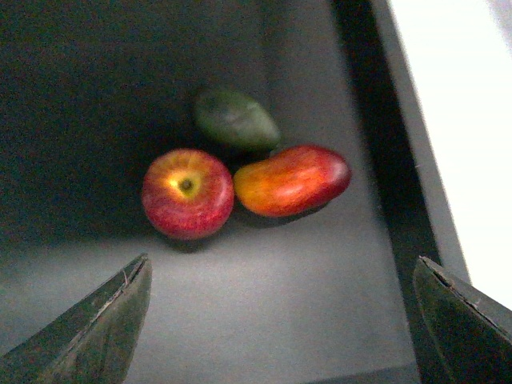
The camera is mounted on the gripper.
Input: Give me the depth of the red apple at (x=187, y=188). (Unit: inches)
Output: 10.3 inches.
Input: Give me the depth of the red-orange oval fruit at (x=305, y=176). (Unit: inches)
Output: 11.9 inches.
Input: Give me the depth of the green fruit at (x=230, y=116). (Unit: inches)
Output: 12.1 inches.
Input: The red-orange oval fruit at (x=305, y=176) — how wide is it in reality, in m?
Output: I'd put it at 0.061 metres.
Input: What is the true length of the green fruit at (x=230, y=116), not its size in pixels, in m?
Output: close to 0.091 metres
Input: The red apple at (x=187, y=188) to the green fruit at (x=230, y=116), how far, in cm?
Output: 9.0 centimetres
